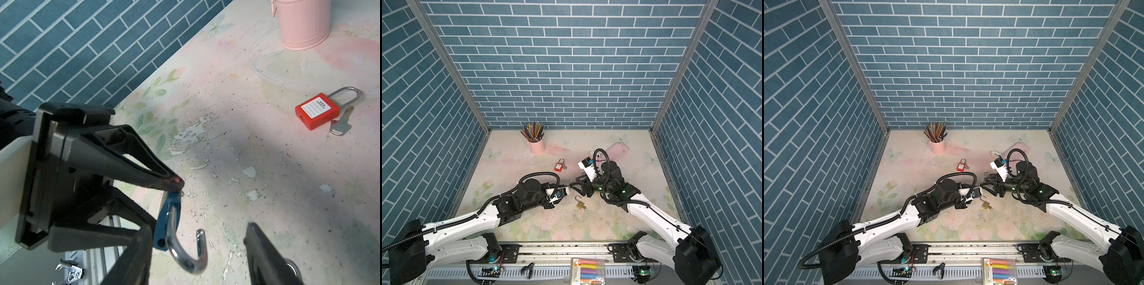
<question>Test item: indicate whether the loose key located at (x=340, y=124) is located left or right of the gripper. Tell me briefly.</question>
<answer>Right!</answer>
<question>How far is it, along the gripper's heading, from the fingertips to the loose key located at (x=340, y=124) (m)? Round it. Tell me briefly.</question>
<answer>Close to 0.19 m.</answer>
